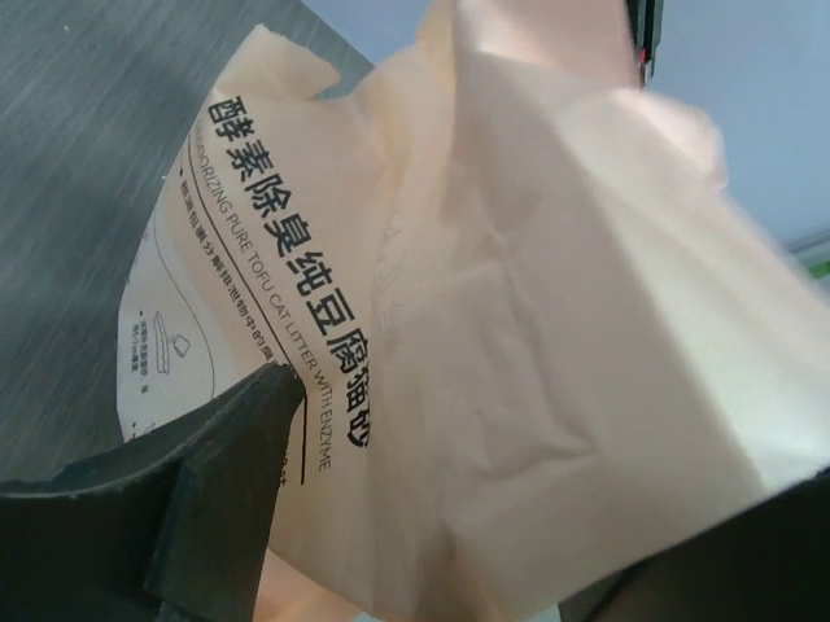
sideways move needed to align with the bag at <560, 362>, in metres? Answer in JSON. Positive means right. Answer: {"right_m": 0.022}
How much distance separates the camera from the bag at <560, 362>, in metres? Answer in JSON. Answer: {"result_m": 0.068}
